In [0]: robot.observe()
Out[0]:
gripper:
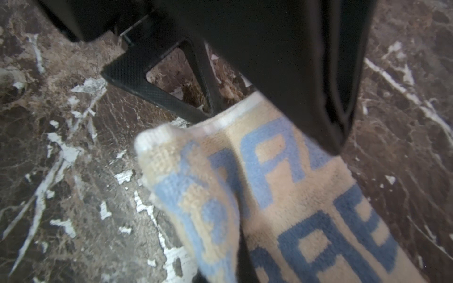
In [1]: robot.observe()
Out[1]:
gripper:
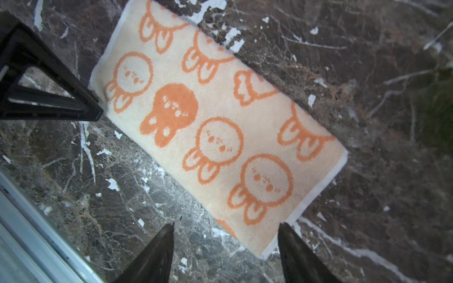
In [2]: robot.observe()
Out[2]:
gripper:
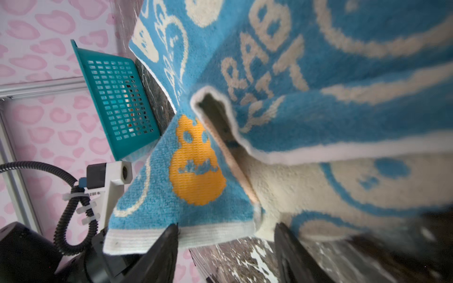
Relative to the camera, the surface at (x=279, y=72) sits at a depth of 7.7 centimeters.
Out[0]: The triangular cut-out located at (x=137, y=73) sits 9.0 centimeters from the camera.
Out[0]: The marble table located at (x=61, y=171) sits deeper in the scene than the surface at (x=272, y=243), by 3.0 centimeters.
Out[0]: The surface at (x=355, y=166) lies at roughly 12.1 centimeters from the camera.
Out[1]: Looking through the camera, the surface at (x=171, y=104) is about 17.0 centimeters away.
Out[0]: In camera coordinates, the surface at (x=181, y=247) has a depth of 10.6 centimeters.
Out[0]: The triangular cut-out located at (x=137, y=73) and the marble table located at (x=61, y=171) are 9.4 centimeters apart.
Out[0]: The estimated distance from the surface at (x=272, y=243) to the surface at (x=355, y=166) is 8.8 centimeters.
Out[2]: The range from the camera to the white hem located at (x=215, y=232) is 10.1 centimeters.
